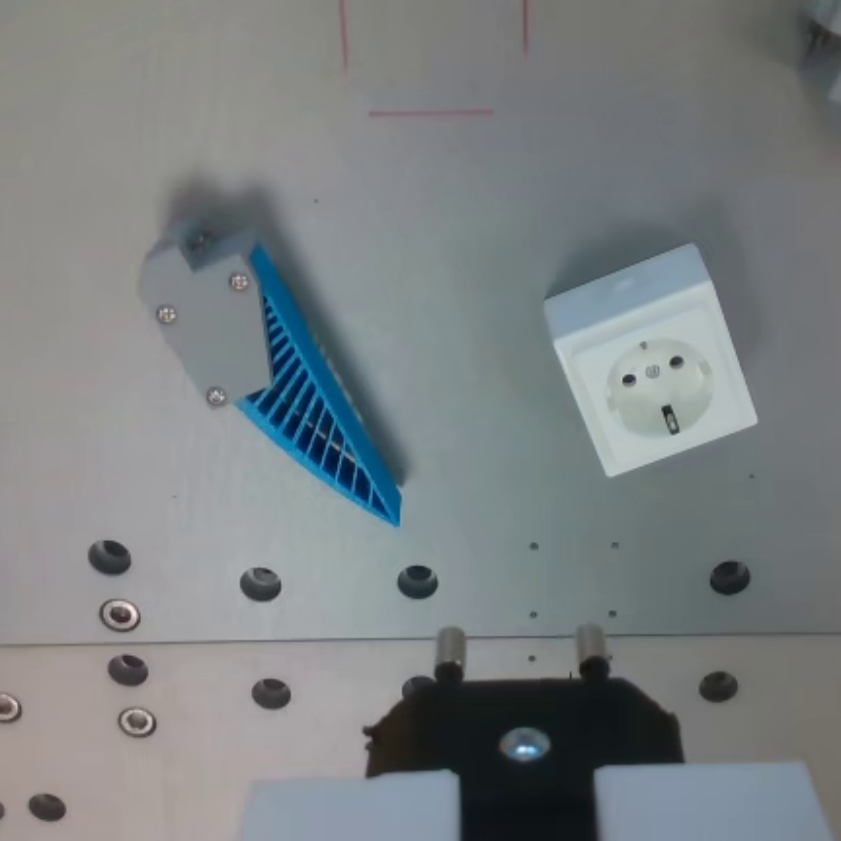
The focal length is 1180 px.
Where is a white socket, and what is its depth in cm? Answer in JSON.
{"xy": [642, 342], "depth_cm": 42.7}
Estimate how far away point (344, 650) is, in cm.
54.3
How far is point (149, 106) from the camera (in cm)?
43.0
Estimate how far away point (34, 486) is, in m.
0.502
